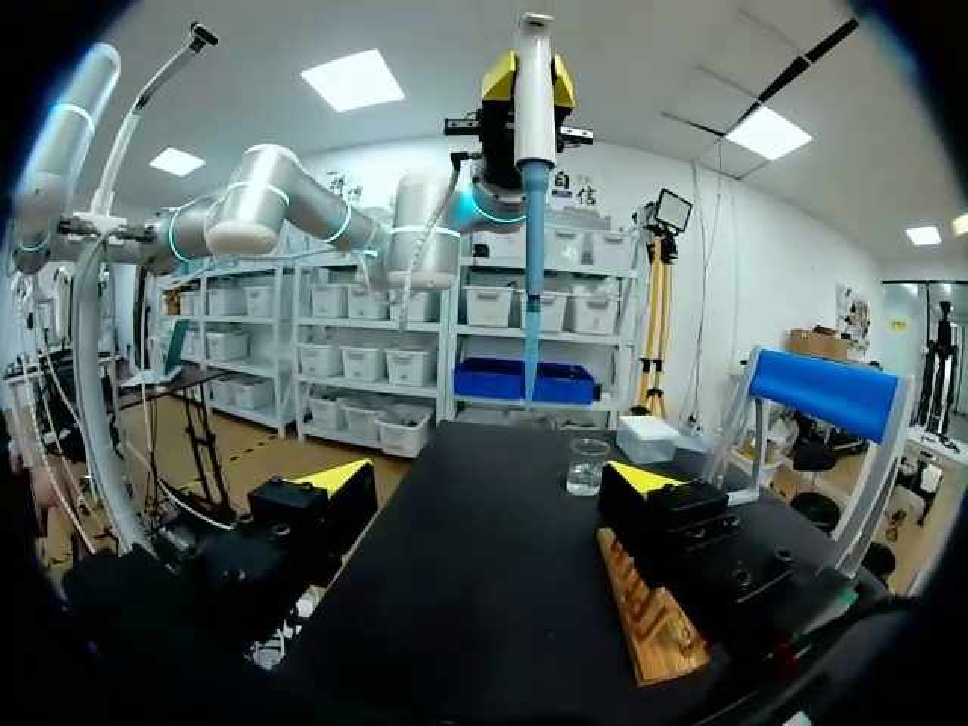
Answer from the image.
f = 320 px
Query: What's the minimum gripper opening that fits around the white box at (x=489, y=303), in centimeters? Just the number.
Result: 24.8
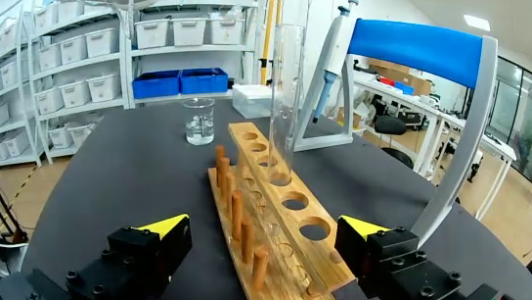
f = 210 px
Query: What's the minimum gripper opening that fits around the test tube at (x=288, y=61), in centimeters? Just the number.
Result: 2.0
